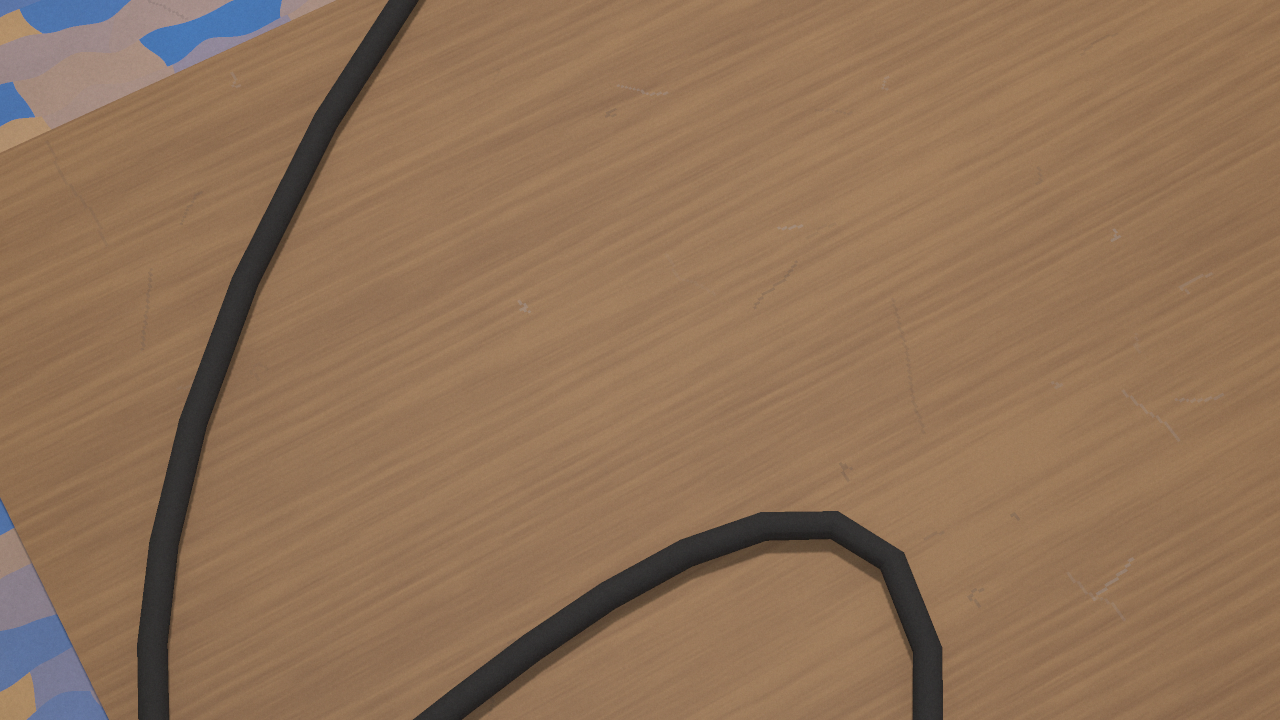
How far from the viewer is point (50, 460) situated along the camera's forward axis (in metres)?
0.391

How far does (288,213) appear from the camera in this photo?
41.0 centimetres

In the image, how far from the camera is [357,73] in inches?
16.65

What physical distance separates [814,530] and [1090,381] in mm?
59

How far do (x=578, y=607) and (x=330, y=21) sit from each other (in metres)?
0.133

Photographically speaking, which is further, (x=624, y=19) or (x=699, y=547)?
(x=624, y=19)

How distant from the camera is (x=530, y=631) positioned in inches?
14.65

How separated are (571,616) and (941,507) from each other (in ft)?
0.221

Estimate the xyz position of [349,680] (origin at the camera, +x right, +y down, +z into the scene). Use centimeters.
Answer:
(-4.8, 5.3, 37.2)

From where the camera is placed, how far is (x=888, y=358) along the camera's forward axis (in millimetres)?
400

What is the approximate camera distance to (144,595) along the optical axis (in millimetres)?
375

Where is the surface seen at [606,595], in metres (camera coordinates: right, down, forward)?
(-0.006, 0.039, 0.374)

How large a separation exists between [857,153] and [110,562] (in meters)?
0.155

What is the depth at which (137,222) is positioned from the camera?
0.413 meters

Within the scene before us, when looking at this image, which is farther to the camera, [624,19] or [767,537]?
[624,19]

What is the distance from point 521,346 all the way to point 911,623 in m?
0.086

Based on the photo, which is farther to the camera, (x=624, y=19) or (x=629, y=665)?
(x=624, y=19)

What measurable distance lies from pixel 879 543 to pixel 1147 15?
127 mm

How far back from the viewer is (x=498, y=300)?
0.406 m

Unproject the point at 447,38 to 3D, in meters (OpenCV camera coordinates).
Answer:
(-0.037, -0.062, 0.432)

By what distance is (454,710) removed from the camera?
36.5 centimetres
